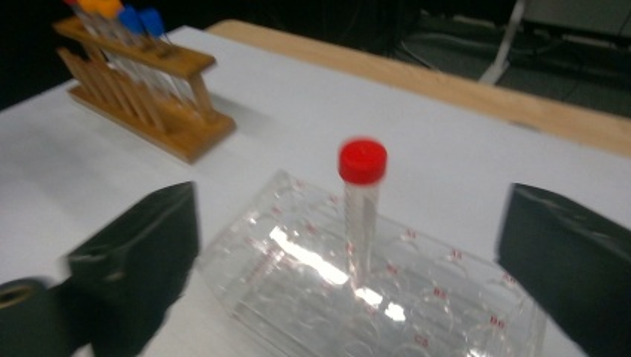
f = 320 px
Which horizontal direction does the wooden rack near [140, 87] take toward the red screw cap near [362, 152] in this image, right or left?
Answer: right
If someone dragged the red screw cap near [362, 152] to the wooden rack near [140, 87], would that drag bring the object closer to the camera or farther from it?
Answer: farther
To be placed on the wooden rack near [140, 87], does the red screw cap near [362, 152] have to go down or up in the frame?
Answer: up
